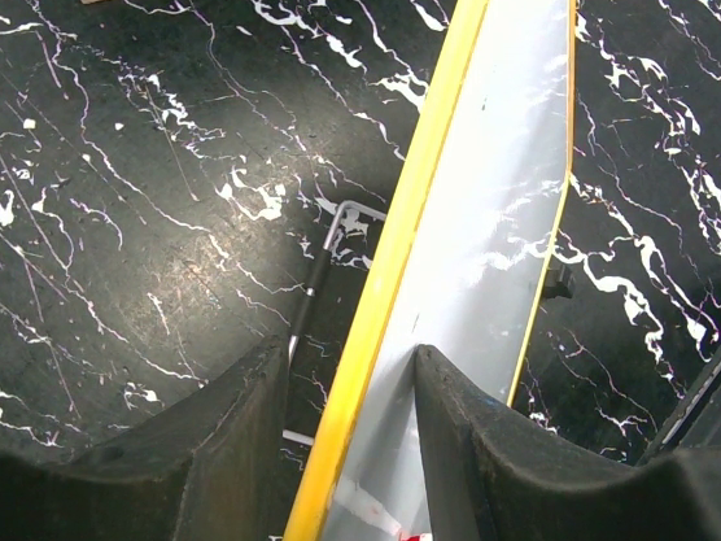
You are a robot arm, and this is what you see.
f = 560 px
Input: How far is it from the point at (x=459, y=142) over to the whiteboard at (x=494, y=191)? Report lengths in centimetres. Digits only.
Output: 4.2
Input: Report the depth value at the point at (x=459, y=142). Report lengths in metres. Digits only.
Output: 0.138
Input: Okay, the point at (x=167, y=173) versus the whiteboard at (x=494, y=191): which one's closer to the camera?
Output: whiteboard at (x=494, y=191)
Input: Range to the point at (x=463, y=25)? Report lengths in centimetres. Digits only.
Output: 12.8
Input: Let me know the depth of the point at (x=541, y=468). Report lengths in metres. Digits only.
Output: 0.067
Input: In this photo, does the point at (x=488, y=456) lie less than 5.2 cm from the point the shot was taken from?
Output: nope
